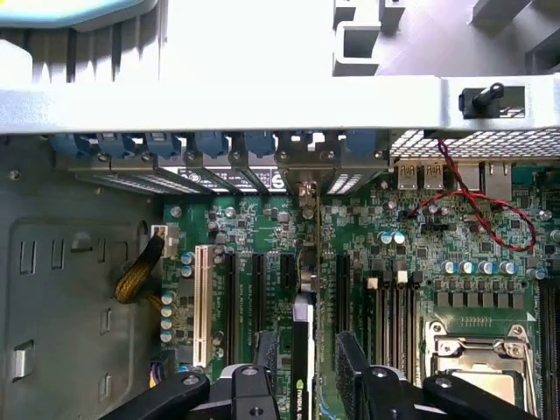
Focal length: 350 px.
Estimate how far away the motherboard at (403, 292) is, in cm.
25.2
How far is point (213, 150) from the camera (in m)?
0.143
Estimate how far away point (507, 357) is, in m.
0.240
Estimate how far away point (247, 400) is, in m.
0.083
